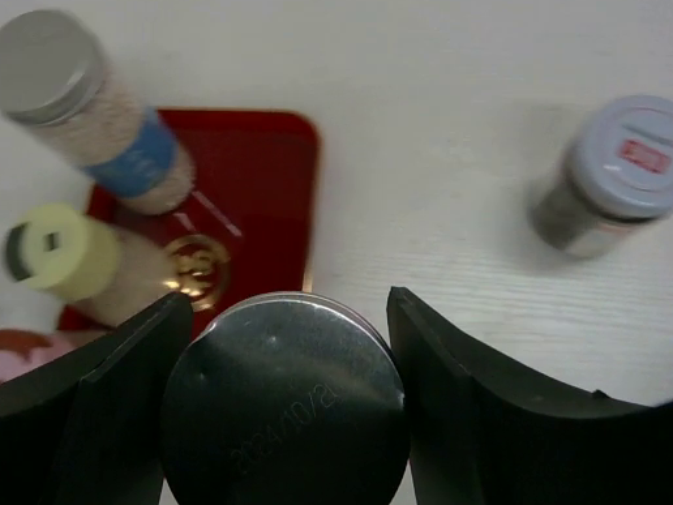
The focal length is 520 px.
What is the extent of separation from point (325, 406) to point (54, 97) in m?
0.203

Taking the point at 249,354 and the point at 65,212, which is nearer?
the point at 249,354

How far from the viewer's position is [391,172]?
0.363 meters

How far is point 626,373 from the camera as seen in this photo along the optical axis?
12.46 inches

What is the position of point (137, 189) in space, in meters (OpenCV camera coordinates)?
(-0.126, -0.040, 0.318)

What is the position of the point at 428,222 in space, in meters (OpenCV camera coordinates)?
(0.062, -0.020, 0.351)

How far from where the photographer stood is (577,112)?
1.190 ft

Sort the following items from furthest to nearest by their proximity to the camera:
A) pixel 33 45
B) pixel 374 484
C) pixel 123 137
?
1. pixel 123 137
2. pixel 33 45
3. pixel 374 484

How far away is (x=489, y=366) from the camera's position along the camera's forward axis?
0.294 feet

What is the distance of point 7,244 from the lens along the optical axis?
0.253 meters

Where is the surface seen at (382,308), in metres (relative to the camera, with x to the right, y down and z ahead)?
(0.030, 0.036, 0.338)

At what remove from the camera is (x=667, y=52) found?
369 millimetres

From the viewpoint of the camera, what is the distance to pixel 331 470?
10.4cm

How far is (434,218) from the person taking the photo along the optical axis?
35.2 cm

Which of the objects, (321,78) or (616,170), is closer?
(616,170)

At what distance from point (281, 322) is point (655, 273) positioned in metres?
0.306

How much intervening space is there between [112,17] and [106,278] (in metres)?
0.271

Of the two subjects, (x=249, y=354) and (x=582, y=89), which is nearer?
(x=249, y=354)

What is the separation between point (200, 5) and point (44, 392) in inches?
16.36

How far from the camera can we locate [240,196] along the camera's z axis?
366 mm

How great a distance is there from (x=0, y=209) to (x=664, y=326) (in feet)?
1.546

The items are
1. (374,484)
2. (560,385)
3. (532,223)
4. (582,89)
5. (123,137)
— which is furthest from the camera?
(582,89)

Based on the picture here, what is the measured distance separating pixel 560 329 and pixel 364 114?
7.74 inches
